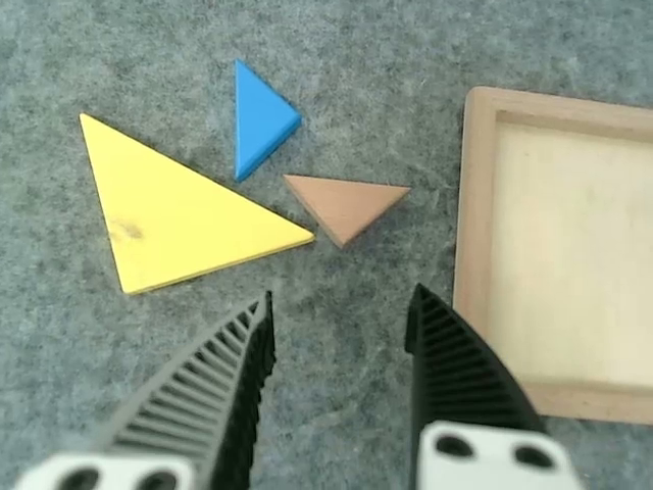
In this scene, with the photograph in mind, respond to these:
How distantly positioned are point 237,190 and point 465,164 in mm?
83

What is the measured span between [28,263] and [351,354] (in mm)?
115

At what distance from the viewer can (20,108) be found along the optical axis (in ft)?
0.54

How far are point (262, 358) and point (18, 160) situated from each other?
0.12 meters

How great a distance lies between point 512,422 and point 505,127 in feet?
0.39

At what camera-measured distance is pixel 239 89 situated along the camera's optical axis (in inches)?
6.52

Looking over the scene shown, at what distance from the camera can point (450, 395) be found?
3.55 inches

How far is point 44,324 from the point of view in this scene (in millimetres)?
155

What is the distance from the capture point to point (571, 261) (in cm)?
16.3

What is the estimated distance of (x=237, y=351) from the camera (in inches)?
4.16

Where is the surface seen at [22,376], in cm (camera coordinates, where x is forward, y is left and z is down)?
(15.2, 10.0, 4.2)

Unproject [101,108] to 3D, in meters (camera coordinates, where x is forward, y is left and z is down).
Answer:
(0.166, 0.080, -0.051)

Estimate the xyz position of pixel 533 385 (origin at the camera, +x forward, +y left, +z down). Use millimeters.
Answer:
(154, -69, 45)

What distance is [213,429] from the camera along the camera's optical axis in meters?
0.08

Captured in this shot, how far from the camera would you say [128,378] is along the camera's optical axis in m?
0.15

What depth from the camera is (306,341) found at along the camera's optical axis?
0.16 m

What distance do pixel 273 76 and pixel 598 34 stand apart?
0.410ft

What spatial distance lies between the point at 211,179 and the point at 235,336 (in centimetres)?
7.2
